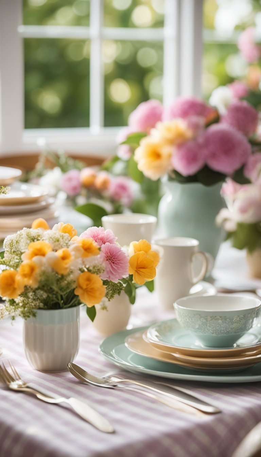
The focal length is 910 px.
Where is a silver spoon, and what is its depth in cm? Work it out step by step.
Position in the image: (150, 387)
Opposite edges: (68, 369), (220, 411)
Size in the image = sqrt((220 - 68)^2 + (411 - 369)^2) = 158 px
True size ≈ 18.3 cm
Distance = focal length * true size / size in the image = 910 * 18.3 / 158 = 105.4 cm
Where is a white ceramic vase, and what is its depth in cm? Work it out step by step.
Position in the image: (52, 338)
Opposite edges: (38, 369), (66, 308)
Size in the image = sqrt((66 - 38)^2 + (369 - 308)^2) = 67 px
True size ≈ 8.2 cm
Distance = focal length * true size / size in the image = 910 * 8.2 / 67 = 111.4 cm
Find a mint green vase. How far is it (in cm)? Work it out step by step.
Position in the image: (192, 214)
Opposite edges: (164, 182), (220, 245)
Size in the image = sqrt((220 - 164)^2 + (245 - 182)^2) = 84 px
True size ≈ 14.3 cm
Distance = focal length * true size / size in the image = 910 * 14.3 / 84 = 154.9 cm
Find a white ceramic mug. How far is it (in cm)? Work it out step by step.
Position in the image: (177, 268)
Opposite edges: (166, 309), (185, 237)
Size in the image = sqrt((185 - 166)^2 + (309 - 237)^2) = 74 px
True size ≈ 11.1 cm
Distance = focal length * true size / size in the image = 910 * 11.1 / 74 = 136.5 cm
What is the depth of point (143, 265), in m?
1.134
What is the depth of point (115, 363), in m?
1.111
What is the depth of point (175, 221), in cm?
154.6
